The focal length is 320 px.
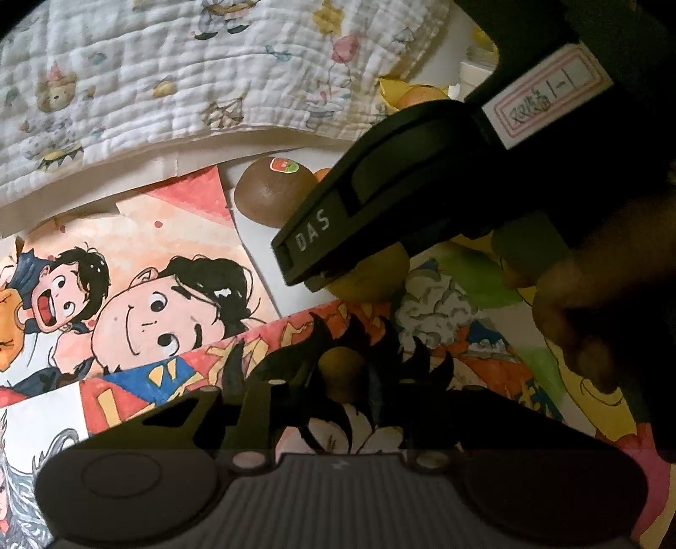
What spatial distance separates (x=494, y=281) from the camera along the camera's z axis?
0.802 feet

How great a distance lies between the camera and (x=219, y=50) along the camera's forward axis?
148 millimetres

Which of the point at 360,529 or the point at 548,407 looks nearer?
the point at 360,529

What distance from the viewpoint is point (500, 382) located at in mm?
178

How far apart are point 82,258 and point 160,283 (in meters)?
0.084

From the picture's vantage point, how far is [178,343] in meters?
0.170

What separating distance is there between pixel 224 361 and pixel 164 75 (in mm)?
188

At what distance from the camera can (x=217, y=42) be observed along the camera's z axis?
0.469ft

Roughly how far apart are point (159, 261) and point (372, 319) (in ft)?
0.527

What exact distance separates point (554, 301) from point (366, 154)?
77 mm

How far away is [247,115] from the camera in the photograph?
0.198 m

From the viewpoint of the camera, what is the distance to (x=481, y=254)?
264 mm

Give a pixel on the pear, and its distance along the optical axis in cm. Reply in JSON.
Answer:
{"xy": [372, 274], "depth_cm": 18.1}

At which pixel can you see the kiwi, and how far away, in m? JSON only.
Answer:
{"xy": [275, 194], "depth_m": 0.214}

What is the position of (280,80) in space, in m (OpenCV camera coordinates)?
(-0.045, -0.156, 0.187)

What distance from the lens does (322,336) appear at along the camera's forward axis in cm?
19.0

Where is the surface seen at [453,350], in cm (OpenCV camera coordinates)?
(7.3, 3.7, 19.5)

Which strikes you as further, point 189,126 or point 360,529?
point 189,126

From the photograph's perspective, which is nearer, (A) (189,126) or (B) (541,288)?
(B) (541,288)
